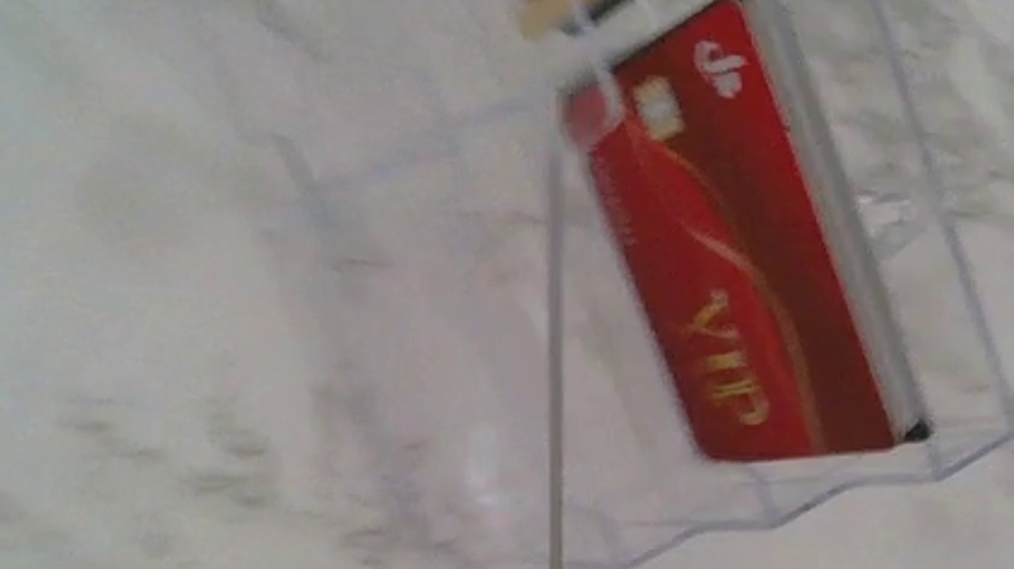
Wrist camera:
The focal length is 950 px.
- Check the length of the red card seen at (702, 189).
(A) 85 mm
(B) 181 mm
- A
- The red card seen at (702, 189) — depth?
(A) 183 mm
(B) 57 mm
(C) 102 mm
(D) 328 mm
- A
